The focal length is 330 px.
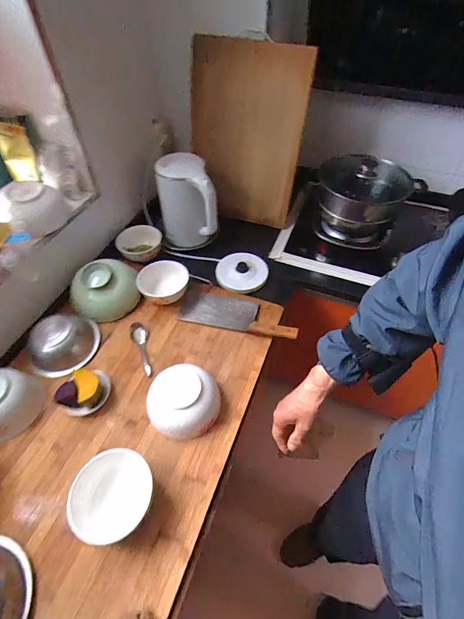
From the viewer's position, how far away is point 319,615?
1049mm

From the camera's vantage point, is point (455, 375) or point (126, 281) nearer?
point (455, 375)

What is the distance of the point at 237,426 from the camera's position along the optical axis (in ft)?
2.15

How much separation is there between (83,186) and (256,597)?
1399 millimetres

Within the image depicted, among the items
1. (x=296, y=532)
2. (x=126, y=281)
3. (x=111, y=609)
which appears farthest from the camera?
(x=296, y=532)

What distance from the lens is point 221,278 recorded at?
900 millimetres

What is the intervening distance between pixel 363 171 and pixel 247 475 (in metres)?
1.11

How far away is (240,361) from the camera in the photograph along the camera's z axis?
0.73 meters

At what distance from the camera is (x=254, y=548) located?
1.16 m

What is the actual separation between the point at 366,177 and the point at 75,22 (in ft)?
3.10

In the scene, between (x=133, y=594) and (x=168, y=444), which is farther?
(x=168, y=444)

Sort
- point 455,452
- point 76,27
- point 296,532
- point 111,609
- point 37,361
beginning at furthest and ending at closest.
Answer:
point 296,532
point 76,27
point 37,361
point 111,609
point 455,452

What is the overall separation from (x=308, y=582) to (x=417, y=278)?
118.7cm

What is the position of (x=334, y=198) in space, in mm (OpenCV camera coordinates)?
(286, -311, 911)

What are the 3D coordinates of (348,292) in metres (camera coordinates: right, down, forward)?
(0.323, -0.047, 0.905)

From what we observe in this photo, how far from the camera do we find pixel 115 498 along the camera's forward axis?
51.5 cm

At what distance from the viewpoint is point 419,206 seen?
1.03 metres

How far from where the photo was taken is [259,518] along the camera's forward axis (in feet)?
3.90

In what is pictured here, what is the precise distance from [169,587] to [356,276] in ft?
2.65

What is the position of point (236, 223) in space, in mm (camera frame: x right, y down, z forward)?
(14, -282, 1065)

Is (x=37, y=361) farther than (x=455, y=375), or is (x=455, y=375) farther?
(x=37, y=361)

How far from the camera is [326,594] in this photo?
106.7cm

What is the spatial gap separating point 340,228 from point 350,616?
3.965 ft
